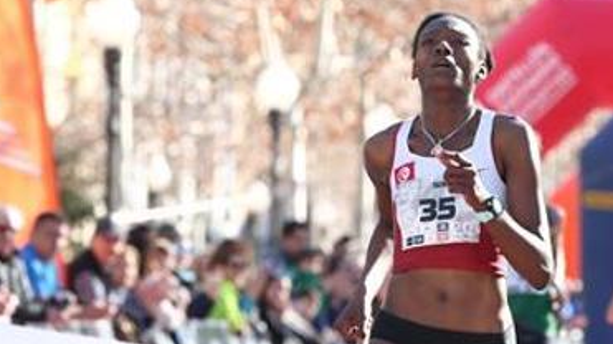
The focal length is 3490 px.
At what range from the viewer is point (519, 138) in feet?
31.1

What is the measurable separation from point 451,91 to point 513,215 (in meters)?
0.38

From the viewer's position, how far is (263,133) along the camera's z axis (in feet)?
245

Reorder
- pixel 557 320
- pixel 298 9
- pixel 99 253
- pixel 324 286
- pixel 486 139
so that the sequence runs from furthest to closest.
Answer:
pixel 298 9 → pixel 324 286 → pixel 99 253 → pixel 557 320 → pixel 486 139

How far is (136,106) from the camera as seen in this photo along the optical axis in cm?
6120

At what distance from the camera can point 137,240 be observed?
21.3 m

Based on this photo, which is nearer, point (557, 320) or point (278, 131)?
point (557, 320)

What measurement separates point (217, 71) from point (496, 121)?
46.4 metres

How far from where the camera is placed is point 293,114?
4882 centimetres

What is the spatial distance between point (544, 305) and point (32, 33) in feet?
17.3

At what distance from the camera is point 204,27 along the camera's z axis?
167 feet

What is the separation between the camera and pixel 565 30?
88.6 feet

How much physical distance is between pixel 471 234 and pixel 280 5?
41.5 metres

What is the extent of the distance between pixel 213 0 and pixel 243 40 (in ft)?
12.6

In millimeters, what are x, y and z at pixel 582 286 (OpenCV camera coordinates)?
(2468, 1028, 31133)

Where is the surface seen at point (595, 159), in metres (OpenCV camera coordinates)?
(2.61, -0.11, 31.43)

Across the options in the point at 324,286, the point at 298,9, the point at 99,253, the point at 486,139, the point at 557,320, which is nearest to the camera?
the point at 486,139

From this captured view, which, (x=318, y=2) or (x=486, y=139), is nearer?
(x=486, y=139)

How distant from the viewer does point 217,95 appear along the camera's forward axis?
6710 centimetres

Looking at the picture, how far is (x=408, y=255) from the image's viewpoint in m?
9.54

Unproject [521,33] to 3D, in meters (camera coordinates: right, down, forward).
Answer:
(1.68, -1.08, 27.21)

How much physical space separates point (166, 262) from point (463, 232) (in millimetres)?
11296

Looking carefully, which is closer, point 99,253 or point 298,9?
point 99,253
